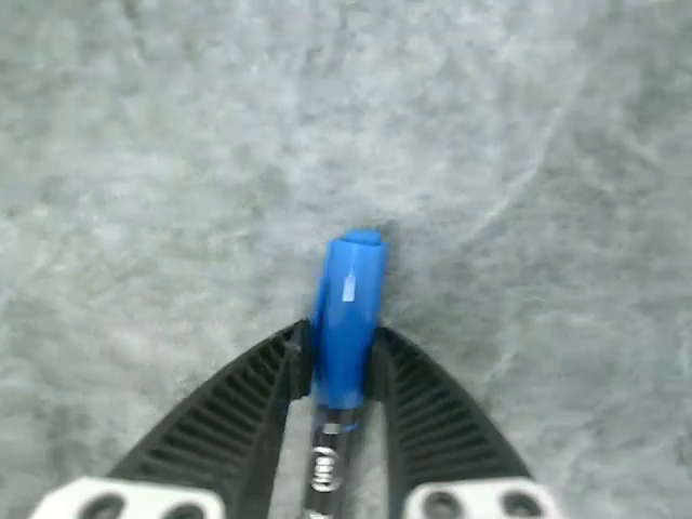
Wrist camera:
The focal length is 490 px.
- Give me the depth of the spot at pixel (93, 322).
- 5.0 in
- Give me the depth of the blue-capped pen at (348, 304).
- 4.6 in
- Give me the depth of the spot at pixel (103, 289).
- 4.9 in
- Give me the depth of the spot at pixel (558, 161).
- 4.4 in
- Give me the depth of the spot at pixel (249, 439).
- 3.6 in
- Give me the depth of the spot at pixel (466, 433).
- 3.6 in
